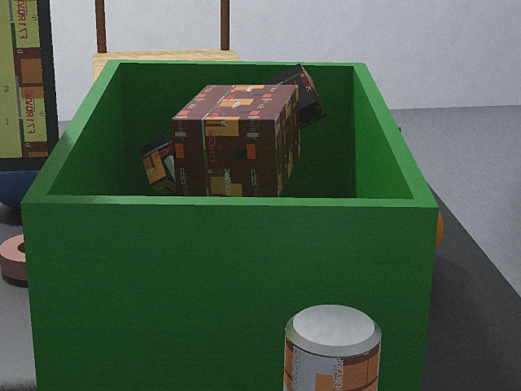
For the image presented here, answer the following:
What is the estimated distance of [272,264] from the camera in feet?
1.876

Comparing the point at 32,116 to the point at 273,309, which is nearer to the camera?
the point at 273,309

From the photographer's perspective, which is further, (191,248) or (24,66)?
(24,66)

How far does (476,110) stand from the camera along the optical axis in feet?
12.683

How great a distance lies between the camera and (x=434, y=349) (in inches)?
28.54

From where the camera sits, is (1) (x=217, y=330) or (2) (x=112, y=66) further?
(2) (x=112, y=66)

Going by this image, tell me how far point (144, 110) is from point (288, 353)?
1.564ft

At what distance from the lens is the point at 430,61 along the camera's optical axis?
3807 millimetres

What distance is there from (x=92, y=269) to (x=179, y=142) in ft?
0.548

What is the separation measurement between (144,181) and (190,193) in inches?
9.14

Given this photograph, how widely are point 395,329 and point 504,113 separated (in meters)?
3.402

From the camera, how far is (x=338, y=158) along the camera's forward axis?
0.935 meters

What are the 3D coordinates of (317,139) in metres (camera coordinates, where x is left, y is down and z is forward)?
(-0.059, -0.058, 0.927)

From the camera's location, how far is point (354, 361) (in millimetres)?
474

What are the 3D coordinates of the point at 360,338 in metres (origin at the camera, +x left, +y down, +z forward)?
(-0.054, 0.077, 0.480)

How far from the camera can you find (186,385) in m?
0.605

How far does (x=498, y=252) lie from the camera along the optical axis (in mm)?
2539

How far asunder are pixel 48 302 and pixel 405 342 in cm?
23.6

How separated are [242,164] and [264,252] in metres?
0.148

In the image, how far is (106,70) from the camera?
0.864 meters

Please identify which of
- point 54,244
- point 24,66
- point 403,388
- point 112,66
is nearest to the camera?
point 54,244

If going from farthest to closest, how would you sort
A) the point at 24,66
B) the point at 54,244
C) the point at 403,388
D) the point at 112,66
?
the point at 112,66
the point at 24,66
the point at 403,388
the point at 54,244

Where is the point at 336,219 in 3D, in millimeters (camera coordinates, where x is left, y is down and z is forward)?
(-48, 15, 561)
